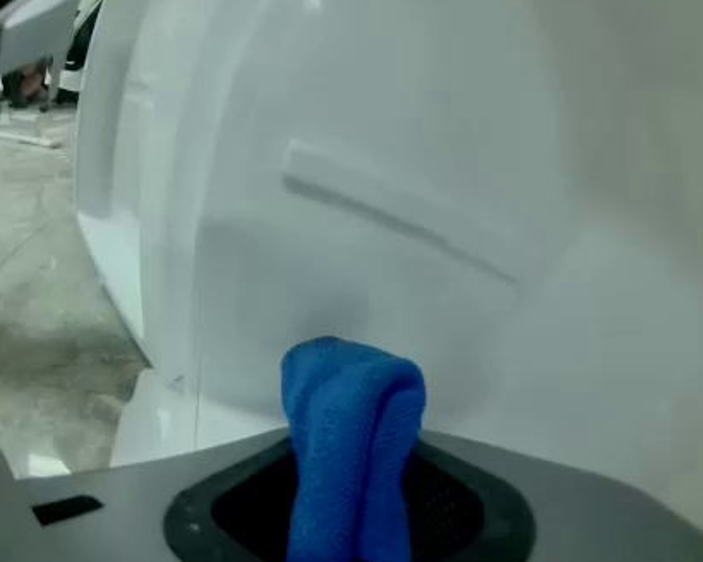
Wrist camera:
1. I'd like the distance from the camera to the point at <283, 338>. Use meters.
approx. 0.109 meters
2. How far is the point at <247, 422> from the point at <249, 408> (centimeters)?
approx. 0.9 centimeters
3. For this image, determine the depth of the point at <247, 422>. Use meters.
approx. 0.121 meters
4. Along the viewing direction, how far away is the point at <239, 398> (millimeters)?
approx. 120 millimeters
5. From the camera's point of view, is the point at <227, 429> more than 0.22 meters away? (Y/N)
N
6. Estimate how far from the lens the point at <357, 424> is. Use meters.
approx. 0.071 meters
